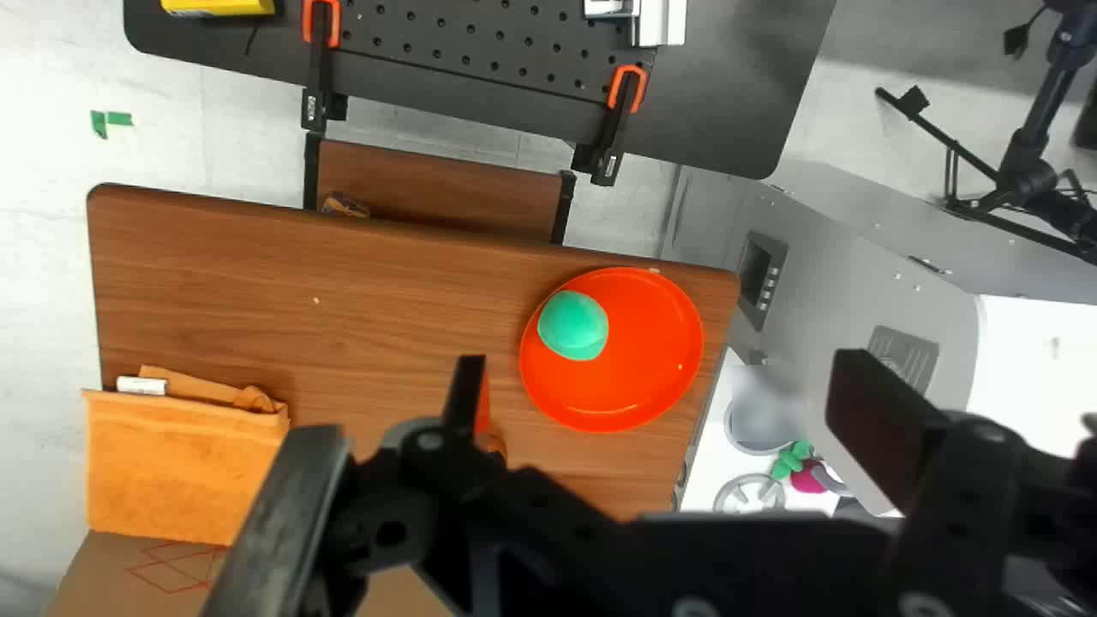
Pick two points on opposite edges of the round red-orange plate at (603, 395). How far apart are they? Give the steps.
True size ≈ 18.7 cm
Edge pixels: (545, 413), (678, 287)
Size in pixels = √((678 − 545)² + (413 − 287)²) = 183 px
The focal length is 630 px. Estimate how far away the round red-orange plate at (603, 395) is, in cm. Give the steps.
Depth = focal length × true size / size in pixels = 630 × 18.7 / 183 = 64.4 cm
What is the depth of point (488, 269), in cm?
59.1
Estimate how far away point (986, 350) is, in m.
0.549
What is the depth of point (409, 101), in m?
0.550
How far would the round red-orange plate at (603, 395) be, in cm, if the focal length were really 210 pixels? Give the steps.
Depth = focal length × true size / size in pixels = 210 × 18.7 / 183 = 21.5 cm
